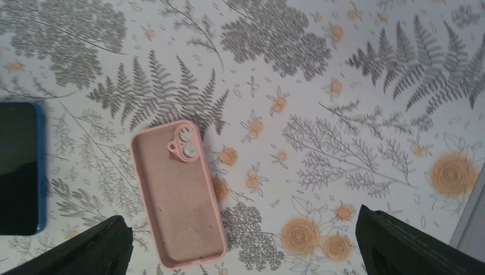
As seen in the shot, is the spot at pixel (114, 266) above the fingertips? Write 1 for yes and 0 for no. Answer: 0.
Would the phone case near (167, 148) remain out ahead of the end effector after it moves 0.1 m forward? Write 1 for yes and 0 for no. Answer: 1
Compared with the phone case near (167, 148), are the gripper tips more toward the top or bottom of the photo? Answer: Bottom.
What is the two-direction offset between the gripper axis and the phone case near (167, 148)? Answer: 8.9 cm to the left, then 5.1 cm down.
